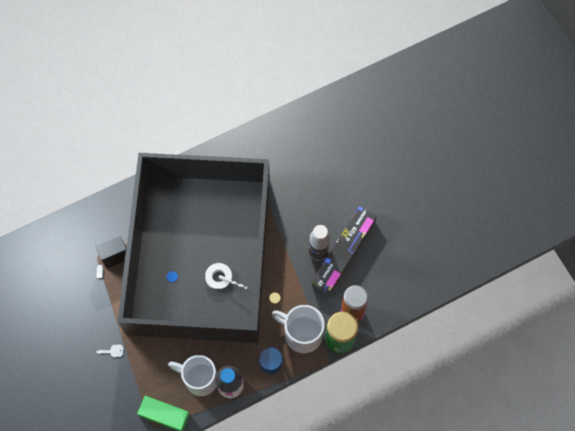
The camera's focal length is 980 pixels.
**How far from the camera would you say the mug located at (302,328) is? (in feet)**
around 7.2 feet

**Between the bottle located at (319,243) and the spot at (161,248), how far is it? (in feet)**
around 1.3 feet

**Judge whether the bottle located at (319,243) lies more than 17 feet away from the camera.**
no

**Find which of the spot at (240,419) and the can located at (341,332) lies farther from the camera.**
the spot at (240,419)

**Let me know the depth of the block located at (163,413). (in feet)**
around 6.9 feet

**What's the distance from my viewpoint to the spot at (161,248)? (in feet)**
around 7.5 feet

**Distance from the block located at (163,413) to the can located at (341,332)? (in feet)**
around 1.4 feet

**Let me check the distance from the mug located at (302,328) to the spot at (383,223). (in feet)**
around 1.0 feet

